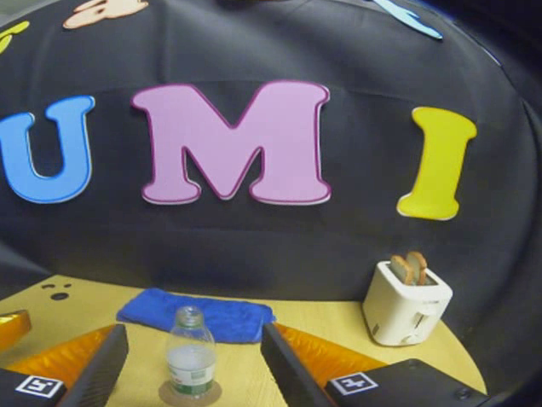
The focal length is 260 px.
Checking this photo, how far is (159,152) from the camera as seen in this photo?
1.638 ft

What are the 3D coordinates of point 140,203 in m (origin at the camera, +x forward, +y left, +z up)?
(0.535, 0.293, 0.006)

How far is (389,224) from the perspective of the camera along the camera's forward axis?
60.7cm

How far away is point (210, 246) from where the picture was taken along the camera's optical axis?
585 millimetres

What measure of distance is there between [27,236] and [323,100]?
87.5cm

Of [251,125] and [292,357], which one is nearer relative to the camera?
[292,357]

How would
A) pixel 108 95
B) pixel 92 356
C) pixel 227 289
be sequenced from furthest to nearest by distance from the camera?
1. pixel 227 289
2. pixel 108 95
3. pixel 92 356

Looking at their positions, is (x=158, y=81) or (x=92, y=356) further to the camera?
(x=158, y=81)

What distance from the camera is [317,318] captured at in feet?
1.966

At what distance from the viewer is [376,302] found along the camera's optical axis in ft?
1.842

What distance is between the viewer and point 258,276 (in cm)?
62.5

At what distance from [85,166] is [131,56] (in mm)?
330

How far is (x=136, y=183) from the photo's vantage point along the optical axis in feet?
1.700

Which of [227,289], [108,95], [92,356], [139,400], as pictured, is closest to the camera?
[92,356]

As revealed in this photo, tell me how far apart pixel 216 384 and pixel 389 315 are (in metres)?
0.400

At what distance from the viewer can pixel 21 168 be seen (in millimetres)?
436

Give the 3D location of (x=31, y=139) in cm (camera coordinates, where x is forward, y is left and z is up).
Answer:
(42.9, 58.7, 23.8)

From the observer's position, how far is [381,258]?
25.04 inches

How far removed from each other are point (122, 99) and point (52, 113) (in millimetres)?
204

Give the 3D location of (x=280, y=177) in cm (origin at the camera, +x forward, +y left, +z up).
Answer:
(54.3, -2.3, 6.1)

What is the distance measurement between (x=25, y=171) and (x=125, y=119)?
345 millimetres

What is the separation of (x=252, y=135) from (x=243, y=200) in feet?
0.532

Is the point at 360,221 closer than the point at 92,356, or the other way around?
the point at 92,356
